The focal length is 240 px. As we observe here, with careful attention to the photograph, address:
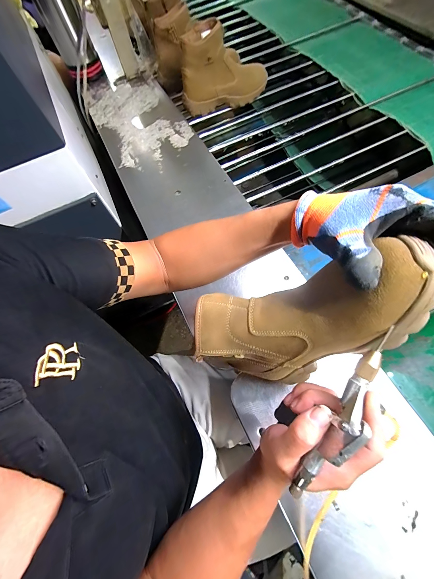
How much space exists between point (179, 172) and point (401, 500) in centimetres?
72.3

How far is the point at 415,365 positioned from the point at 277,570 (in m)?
0.737

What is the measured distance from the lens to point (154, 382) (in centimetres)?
32.6

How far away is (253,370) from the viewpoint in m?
0.327

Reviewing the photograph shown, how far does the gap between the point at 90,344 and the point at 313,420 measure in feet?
0.690

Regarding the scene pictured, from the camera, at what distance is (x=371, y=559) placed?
300 millimetres

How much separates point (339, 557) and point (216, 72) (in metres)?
1.014

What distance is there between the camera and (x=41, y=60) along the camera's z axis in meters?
0.780

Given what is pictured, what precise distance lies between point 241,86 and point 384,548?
3.316 feet

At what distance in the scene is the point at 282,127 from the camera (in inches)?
27.62

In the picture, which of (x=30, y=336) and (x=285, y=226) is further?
(x=285, y=226)

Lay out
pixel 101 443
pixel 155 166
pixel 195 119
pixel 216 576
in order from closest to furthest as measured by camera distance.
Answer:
pixel 101 443 < pixel 216 576 < pixel 155 166 < pixel 195 119

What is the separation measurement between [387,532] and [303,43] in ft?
4.265

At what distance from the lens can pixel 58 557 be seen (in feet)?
0.478

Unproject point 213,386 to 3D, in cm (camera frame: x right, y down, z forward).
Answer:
(-0.7, 18.9, 46.9)

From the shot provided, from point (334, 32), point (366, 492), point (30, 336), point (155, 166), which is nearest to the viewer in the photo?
point (30, 336)

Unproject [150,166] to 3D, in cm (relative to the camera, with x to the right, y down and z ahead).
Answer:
(-17.4, -32.3, 63.0)

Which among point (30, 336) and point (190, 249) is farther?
point (190, 249)

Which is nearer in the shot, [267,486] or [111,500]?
[111,500]

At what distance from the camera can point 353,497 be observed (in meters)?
0.328

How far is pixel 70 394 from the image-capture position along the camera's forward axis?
0.198 m

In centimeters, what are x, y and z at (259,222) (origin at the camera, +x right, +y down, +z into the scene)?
(4.7, -7.5, 26.9)

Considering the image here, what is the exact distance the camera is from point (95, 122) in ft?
2.457
